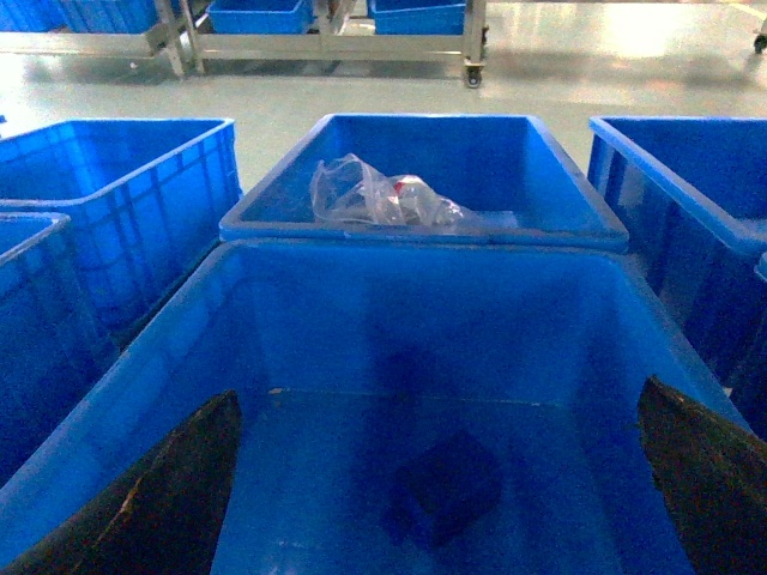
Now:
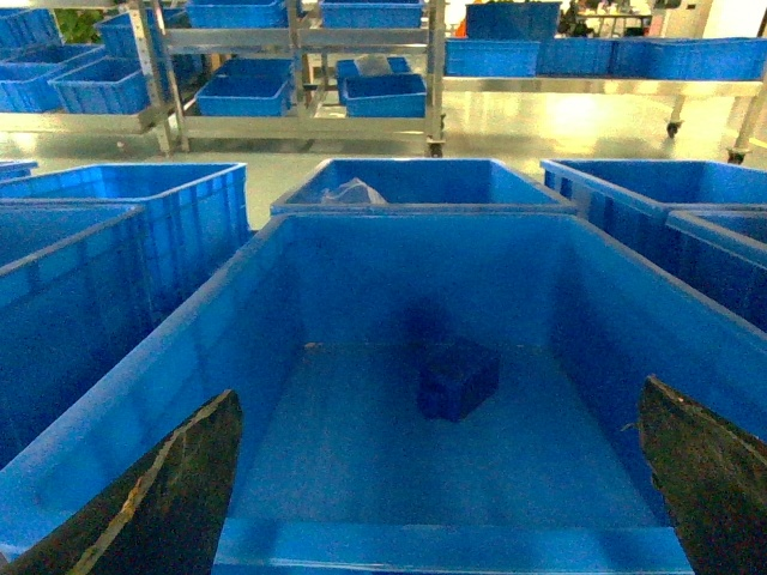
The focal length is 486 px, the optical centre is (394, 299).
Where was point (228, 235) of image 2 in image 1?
[211, 214]
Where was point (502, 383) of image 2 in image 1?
[505, 475]
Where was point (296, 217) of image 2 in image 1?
[245, 247]
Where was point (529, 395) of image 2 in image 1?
[536, 501]
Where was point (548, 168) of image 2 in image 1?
[598, 131]
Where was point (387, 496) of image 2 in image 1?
out of view
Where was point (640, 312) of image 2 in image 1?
hidden
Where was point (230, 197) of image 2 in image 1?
[212, 166]
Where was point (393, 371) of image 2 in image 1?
[371, 442]
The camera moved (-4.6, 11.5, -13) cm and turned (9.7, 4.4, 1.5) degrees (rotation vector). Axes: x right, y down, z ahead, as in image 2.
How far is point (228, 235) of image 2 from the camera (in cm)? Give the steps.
Same point in image 1: (211, 214)
Lens distortion: small
Without the rotation = (211, 214) rotated by (-9.7, -4.4, -1.5) degrees = (169, 301)
Shift in y = 301 - 235 = 66 px
Pixels from centre = 301 - 299 = 2 px
Depth = (focal length * move down - pixels from centre * move ahead) / shift = (486 * 11.5 - 2 * (-13)) / 66 = (5589 - (-26)) / 66 = 5615 / 66 = 85.1 cm
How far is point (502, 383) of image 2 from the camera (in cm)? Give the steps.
Same point in image 1: (505, 475)
Lens distortion: small
Without the rotation = (505, 475) rotated by (-9.7, -4.4, -1.5) degrees = (479, 569)
Shift in y = 569 - 383 = 186 px
Pixels from centre = 569 - 299 = 270 px
Depth = (focal length * move down - pixels from centre * move ahead) / shift = (486 * 11.5 - 270 * (-13)) / 186 = (5589 - (-3510)) / 186 = 9099 / 186 = 48.9 cm
